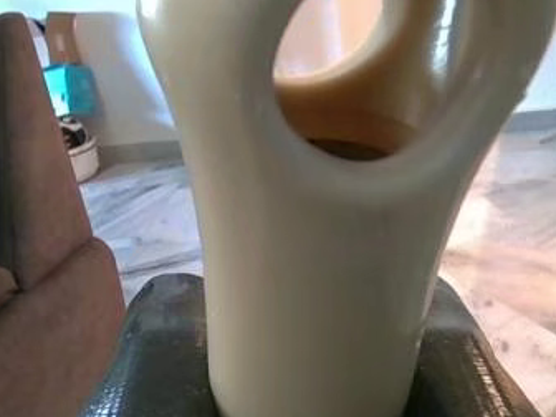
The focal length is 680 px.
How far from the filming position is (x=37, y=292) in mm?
948

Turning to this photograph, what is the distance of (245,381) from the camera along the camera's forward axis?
0.209 ft

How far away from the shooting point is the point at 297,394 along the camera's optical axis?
0.06 metres

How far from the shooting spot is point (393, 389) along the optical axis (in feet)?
0.21

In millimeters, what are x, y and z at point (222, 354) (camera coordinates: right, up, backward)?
(-5, -14, -64)

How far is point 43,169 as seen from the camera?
0.98 m

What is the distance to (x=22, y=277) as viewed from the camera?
93.3cm

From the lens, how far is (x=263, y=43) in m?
0.08

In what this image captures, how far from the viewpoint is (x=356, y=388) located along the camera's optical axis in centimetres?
6.3

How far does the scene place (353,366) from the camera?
6.1cm
